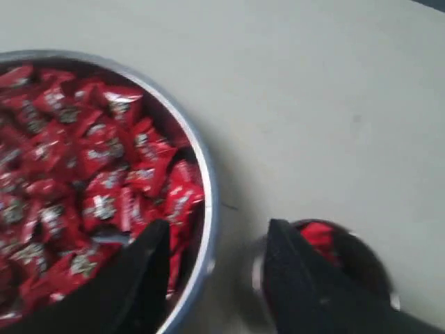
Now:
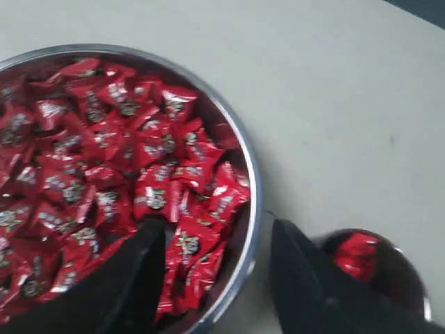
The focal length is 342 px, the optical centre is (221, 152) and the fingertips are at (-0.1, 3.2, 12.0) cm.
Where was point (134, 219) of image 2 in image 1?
[84, 232]
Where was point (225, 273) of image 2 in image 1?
[185, 277]
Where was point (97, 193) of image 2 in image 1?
[41, 208]
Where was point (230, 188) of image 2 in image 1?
[185, 188]
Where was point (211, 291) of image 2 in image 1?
[171, 299]
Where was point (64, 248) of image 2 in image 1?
[6, 269]
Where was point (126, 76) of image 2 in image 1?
[63, 80]
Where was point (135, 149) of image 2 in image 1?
[78, 157]
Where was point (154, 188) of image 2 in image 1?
[103, 197]
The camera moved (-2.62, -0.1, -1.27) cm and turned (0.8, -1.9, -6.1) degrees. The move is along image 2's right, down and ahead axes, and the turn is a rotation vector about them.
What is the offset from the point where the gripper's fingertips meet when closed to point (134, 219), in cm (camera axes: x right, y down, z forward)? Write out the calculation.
Match in image 1: (84, 232)
Lens distortion: small
With the camera's turn undone = (84, 232) rotated by (-0.8, 1.9, 6.1) degrees = (89, 222)
Parallax in x = 89 − 134 = -45 px
Pixels from centre = 89 − 221 = -132 px
Depth = (focal length × move right − pixels from centre × move ahead) / parallax = (342 × (-2.62) − (-132) × (-1.27)) / (-45) = (-896.04 − 167.64) / (-45) = -1063.68 / (-45) = 23.6 cm
Right of the camera = (x − centre x) × depth / focal length = (134 − 221) × 23.6 / 342 = -6.0 cm
Down from the camera = (y − centre y) × depth / focal length = (219 − 152) × 23.6 / 342 = 4.6 cm
Offset = (right, down, depth) − fingertips = (-6.0, 4.6, 23.6) − (-0.1, 3.2, 12.0) = (-5.9, 1.4, 11.6) cm
Between the fingers? no
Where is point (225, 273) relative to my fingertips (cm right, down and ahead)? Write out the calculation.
Match in image 1: (185, 277)
Lens distortion: small
With the camera's turn undone = (185, 277) rotated by (-0.8, 1.9, 6.1) degrees = (183, 278)
Parallax in x = 183 − 225 = -42 px
Pixels from centre = 183 − 221 = -38 px
Depth = (focal length × move right − pixels from centre × move ahead) / parallax = (342 × (-2.62) − (-38) × (-1.27)) / (-42) = (-896.04 − 48.26) / (-42) = -944.3 / (-42) = 22.5 cm
Right of the camera = (x − centre x) × depth / focal length = (225 − 221) × 22.5 / 342 = 0.3 cm
Down from the camera = (y − centre y) × depth / focal length = (273 − 152) × 22.5 / 342 = 8.0 cm
Offset = (right, down, depth) − fingertips = (0.3, 8.0, 22.5) − (-0.1, 3.2, 12.0) = (0.4, 4.8, 10.5) cm
Between the fingers? no
